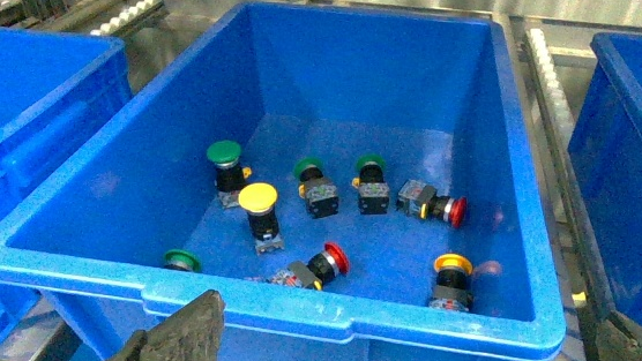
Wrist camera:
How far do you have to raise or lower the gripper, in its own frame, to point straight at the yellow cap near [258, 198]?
Down: 0.157 m.
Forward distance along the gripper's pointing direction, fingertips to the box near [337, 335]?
~0.100 m.
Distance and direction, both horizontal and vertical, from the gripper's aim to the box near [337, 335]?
Left: 0.025 m / down: 0.107 m.
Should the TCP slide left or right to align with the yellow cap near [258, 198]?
Left.
